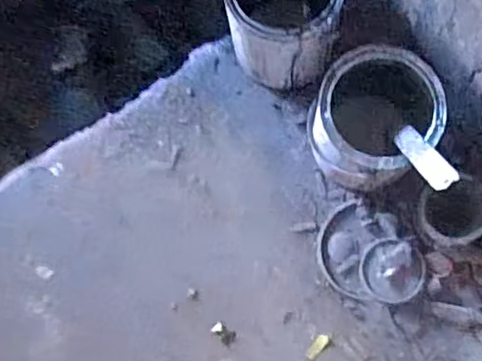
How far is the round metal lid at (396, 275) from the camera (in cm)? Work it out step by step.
Edge pixels: (358, 271), (427, 271)
Physical span ≈ 10.5 cm
Apparent span = 427 − 358 = 69 px
Focal length ≈ 600 px
Distance = focal length × physical span ÷ apparent span = 600 × 10.5 ÷ 69 = 91.3 cm
